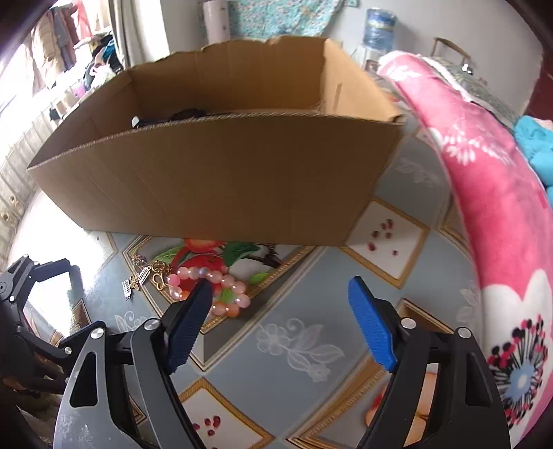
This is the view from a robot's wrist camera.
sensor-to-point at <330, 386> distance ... 11.8 centimetres.
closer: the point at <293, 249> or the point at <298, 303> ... The point at <298, 303>.
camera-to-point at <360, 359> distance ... 12.8 centimetres.
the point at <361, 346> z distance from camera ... 13.3 centimetres.
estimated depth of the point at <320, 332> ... 14.0 centimetres.
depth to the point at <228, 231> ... 16.1 centimetres.
